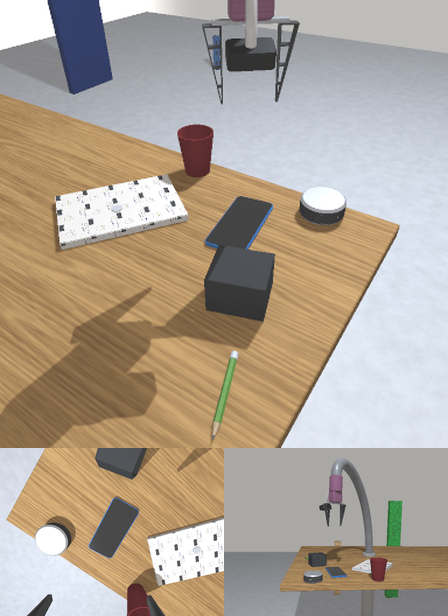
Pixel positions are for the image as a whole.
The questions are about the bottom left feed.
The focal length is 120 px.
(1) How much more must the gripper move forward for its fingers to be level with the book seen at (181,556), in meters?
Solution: Around 0.219 m forward.
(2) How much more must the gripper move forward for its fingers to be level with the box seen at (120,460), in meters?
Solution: Around 0.174 m forward.
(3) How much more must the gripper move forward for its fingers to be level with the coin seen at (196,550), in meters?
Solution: Around 0.217 m forward.
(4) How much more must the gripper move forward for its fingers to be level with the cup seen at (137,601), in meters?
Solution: Around 0.157 m forward.
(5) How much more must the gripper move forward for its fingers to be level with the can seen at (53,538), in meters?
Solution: Around 0.201 m forward.
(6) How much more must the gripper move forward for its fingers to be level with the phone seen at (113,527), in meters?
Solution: Around 0.227 m forward.
